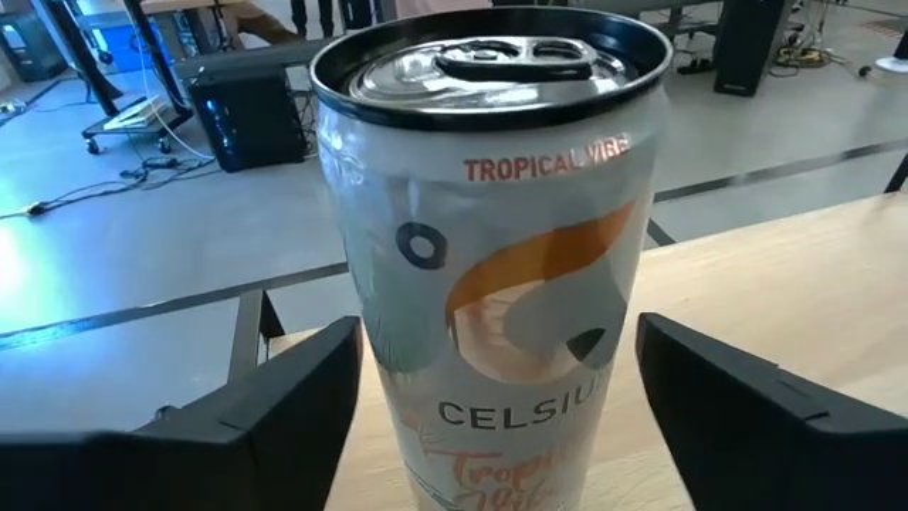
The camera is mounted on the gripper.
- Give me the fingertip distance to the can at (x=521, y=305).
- About 3.4 centimeters.
